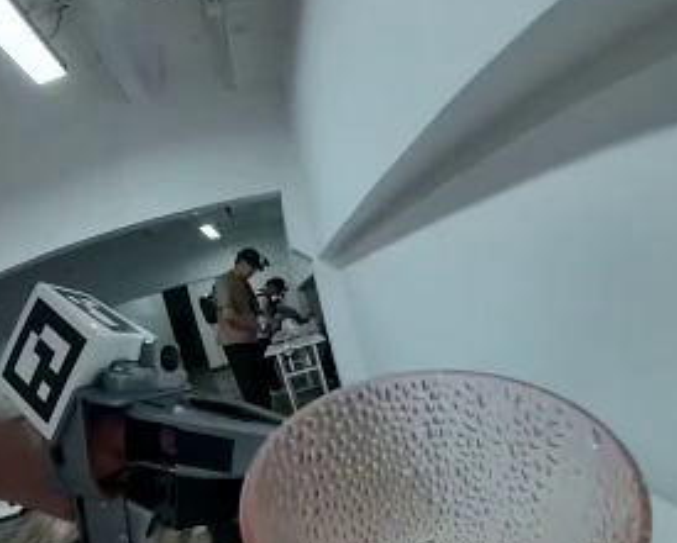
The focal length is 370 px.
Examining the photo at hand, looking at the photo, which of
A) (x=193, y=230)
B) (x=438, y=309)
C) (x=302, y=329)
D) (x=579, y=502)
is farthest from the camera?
(x=193, y=230)

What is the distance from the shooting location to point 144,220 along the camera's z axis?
3.394 metres

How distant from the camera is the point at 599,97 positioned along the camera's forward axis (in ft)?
1.718

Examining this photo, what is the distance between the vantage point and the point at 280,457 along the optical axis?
8.1 cm

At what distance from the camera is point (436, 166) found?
1.139 metres

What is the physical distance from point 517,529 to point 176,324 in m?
6.595

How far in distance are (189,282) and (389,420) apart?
6510 millimetres

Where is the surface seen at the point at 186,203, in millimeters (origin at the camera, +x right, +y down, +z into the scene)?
(-1332, -619, 3461)

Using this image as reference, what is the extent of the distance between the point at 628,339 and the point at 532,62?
49.7 cm

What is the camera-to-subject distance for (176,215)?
3.509 m

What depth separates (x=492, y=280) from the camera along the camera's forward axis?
940 mm

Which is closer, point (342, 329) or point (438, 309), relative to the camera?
point (438, 309)

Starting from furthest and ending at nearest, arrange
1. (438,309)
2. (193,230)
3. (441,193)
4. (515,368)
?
(193,230), (438,309), (441,193), (515,368)

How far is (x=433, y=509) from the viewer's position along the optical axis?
0.290 feet

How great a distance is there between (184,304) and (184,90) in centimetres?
351.4

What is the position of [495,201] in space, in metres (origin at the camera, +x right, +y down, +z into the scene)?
(0.371, -0.187, 0.882)

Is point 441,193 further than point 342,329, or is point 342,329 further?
point 342,329

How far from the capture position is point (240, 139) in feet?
11.702

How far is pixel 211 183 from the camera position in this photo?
11.490ft

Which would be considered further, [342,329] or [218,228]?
[218,228]

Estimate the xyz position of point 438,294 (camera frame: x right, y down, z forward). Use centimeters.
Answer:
(35.5, 7.7, 133.0)

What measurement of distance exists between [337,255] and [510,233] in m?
2.405

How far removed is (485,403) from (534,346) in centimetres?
81.7
